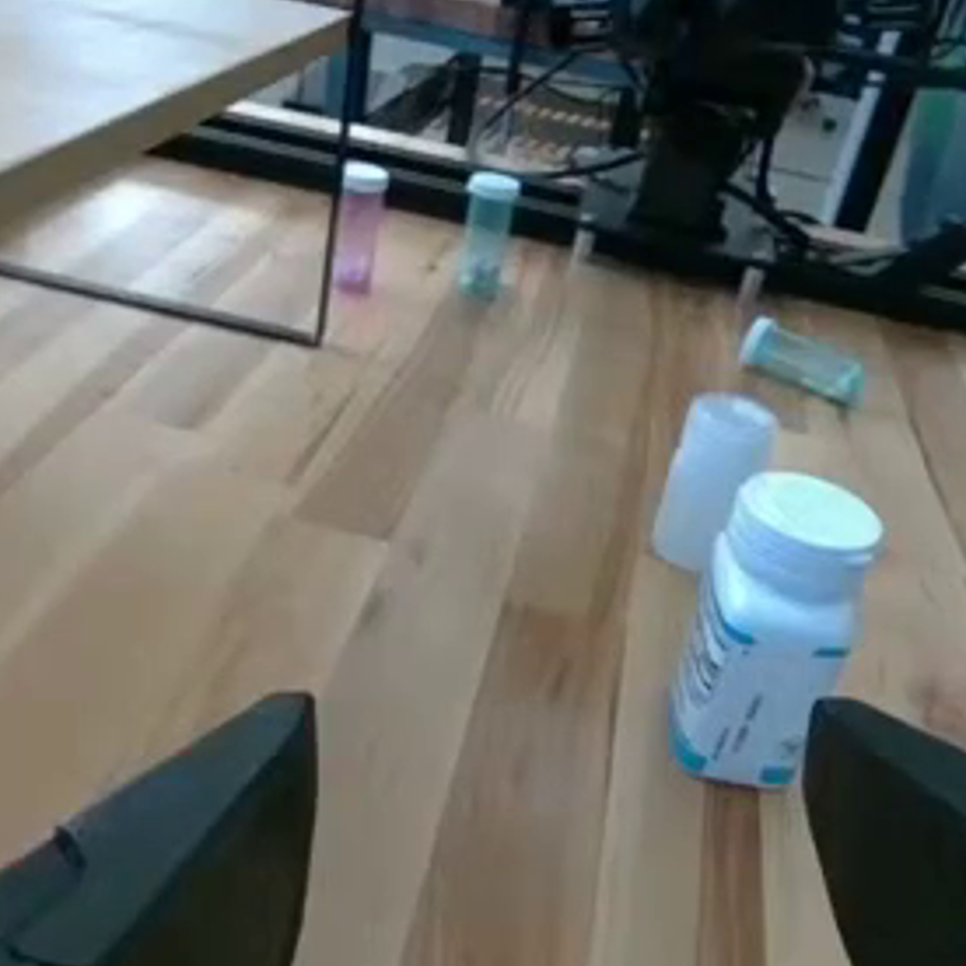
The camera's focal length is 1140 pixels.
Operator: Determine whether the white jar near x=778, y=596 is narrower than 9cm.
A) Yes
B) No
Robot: A) Yes
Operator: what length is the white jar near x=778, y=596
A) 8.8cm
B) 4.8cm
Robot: A) 8.8cm
